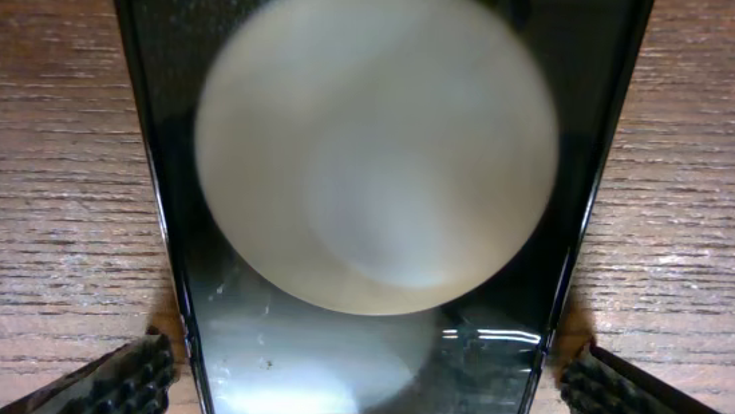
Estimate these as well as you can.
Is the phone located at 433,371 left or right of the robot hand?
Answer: Right.
